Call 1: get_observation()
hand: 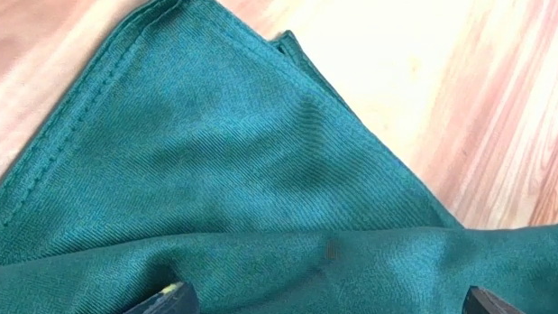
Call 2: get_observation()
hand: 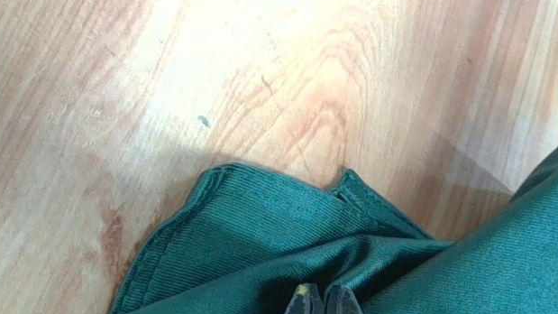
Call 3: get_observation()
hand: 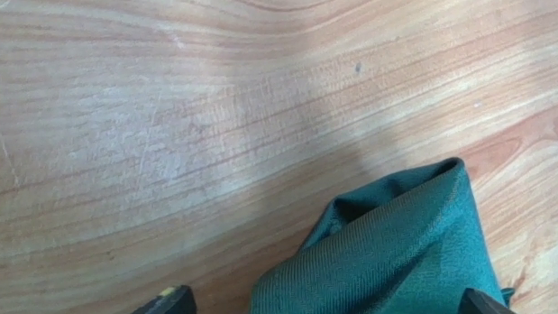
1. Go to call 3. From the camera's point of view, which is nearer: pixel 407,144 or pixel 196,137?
Pixel 196,137
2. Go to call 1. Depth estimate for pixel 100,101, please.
Approx. 6.2 inches
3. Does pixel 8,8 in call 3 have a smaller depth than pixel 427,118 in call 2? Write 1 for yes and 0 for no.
1
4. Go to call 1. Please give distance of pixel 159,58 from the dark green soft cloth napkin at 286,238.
Approx. 2.5 inches
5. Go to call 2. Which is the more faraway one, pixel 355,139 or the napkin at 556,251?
Pixel 355,139
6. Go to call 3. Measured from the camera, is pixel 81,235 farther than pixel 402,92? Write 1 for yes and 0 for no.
0
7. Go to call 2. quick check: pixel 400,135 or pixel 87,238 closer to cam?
Pixel 87,238
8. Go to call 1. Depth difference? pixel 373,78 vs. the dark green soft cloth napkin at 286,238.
Approx. 1.8 inches
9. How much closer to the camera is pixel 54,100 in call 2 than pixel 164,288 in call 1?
1.0 inches
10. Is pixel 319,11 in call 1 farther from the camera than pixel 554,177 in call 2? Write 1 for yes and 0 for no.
1
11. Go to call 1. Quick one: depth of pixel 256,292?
Approx. 6.8 inches
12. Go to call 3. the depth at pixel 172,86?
Approx. 5.8 inches
